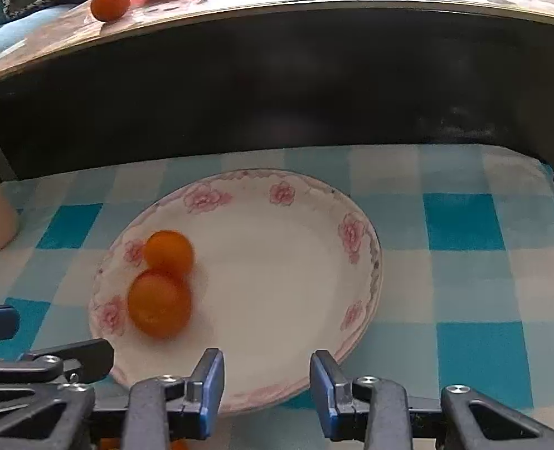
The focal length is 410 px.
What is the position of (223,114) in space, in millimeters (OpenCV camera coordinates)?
(-44, -94, 343)

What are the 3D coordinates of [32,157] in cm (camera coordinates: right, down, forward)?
(-27.2, -8.1, 40.5)

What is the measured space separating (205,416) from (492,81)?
309 millimetres

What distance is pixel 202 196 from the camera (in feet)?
1.014

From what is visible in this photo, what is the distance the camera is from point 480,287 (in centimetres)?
24.1

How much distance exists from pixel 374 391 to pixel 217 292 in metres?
0.186

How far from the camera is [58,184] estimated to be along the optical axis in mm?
406

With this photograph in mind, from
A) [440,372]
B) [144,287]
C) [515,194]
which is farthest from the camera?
[515,194]

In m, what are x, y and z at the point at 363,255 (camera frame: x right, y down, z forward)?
(0.051, 0.018, 0.243)

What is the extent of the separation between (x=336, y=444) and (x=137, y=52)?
0.308 m

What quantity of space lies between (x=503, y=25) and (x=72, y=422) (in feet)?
1.054

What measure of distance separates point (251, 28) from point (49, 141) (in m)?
0.249

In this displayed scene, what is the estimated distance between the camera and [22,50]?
0.351 m

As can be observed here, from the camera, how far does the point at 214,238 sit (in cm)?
29.7

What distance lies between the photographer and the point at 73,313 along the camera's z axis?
28.2cm

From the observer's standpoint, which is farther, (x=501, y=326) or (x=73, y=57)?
(x=73, y=57)

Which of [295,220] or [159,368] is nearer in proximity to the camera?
[159,368]

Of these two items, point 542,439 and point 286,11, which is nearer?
point 542,439

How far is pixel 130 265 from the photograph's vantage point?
278mm

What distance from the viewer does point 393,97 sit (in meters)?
0.309

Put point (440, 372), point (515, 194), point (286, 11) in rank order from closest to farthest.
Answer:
point (440, 372), point (286, 11), point (515, 194)

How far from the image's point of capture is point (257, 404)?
7.22 inches

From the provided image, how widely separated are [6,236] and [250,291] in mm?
266
